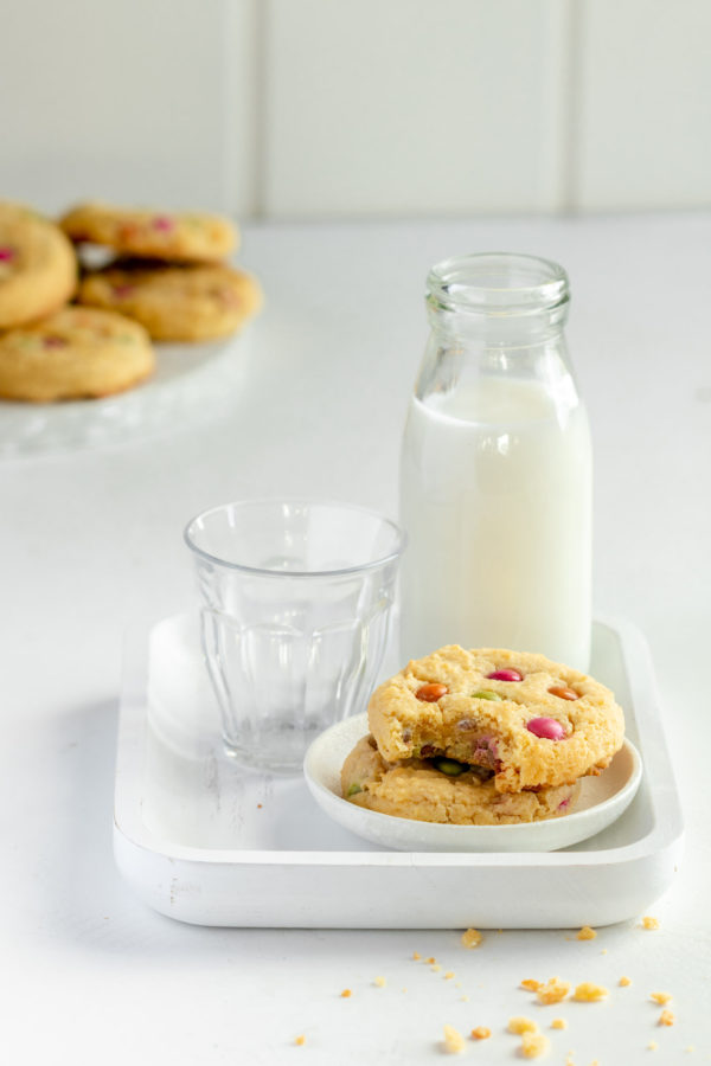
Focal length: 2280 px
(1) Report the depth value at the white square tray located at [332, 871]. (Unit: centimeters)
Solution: 75.0 cm
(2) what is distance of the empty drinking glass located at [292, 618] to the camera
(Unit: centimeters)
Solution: 85.6 cm
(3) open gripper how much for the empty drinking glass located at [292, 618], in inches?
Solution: 2.8 in
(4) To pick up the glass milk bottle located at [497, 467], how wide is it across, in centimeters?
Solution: 7.3 cm
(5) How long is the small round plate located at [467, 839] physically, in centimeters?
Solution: 10.5 cm
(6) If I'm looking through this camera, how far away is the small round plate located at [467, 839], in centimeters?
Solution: 76.5 cm
